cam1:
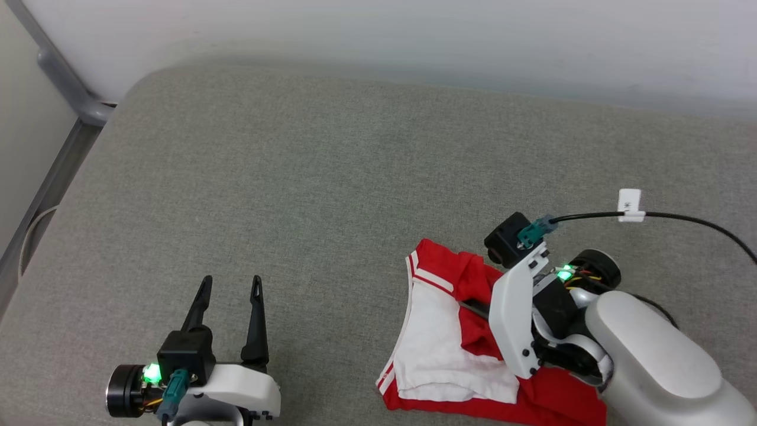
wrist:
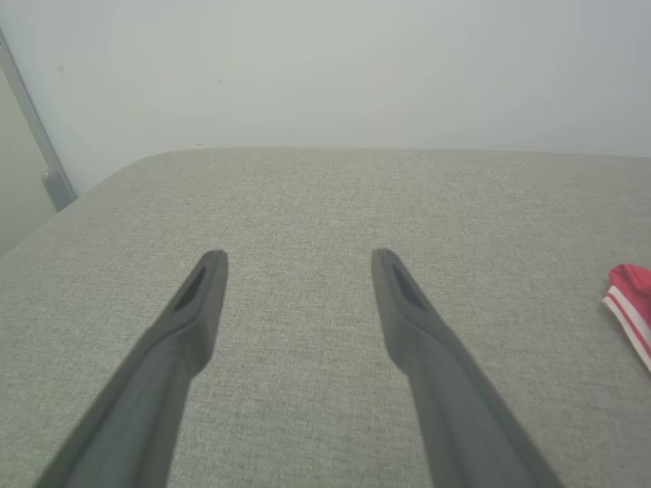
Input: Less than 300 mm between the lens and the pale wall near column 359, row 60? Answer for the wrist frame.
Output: no
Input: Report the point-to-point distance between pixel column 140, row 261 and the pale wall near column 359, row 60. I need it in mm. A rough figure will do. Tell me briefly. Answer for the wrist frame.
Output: Roughly 448 mm.
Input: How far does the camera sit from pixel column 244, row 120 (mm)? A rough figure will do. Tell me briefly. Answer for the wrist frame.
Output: Approximately 644 mm.
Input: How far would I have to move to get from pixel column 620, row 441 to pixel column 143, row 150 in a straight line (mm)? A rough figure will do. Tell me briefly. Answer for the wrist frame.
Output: About 799 mm.
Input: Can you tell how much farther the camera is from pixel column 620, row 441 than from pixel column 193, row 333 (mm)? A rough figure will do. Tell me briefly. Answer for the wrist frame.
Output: About 89 mm further away.
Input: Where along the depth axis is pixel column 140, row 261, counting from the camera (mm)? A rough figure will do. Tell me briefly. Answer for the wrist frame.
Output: That's 283 mm.
